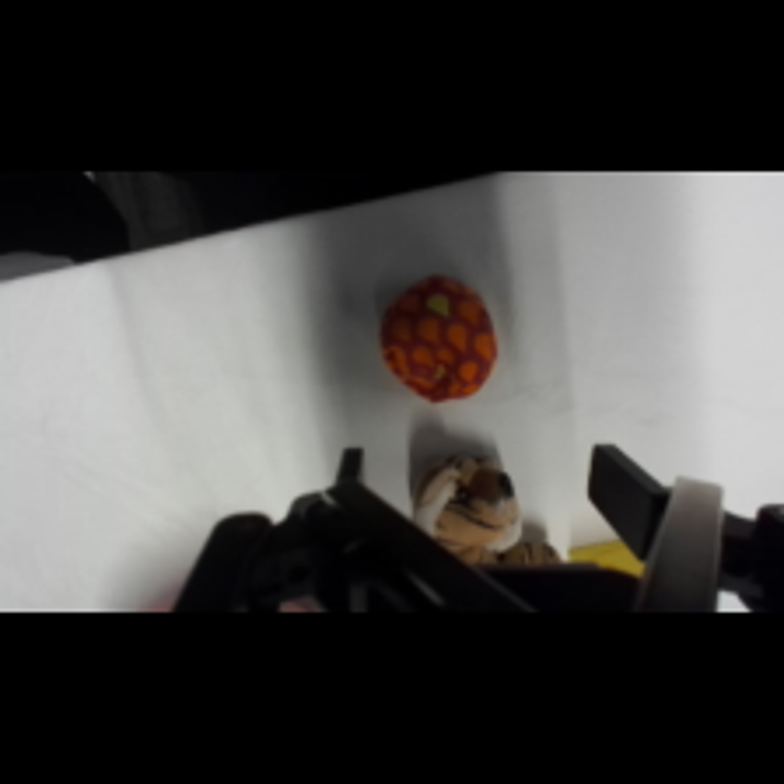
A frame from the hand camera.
<question>Width across the red ball, please. A rough figure will do.</question>
<answer>The red ball has a width of 60 mm.</answer>
<question>What depth does the camera see the brown knotted toy at? A rough figure will do.</question>
<answer>Relative to the camera, the brown knotted toy sits at a depth of 230 mm.</answer>
<question>I want to know how far the red ball is from the camera. A rough figure will do.</question>
<answer>The red ball is at a depth of 218 mm.</answer>
